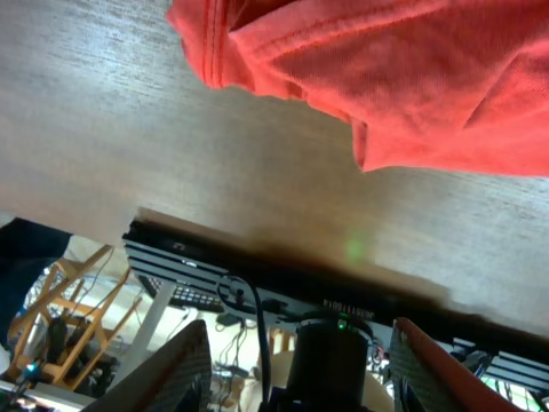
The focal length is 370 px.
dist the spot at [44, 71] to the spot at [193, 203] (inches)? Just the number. 5.0
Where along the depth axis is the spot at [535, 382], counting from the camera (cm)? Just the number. 32.7
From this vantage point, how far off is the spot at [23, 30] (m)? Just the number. 0.218
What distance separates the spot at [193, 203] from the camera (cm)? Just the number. 29.5
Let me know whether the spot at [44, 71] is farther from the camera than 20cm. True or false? true
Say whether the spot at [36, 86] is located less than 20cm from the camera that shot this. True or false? false
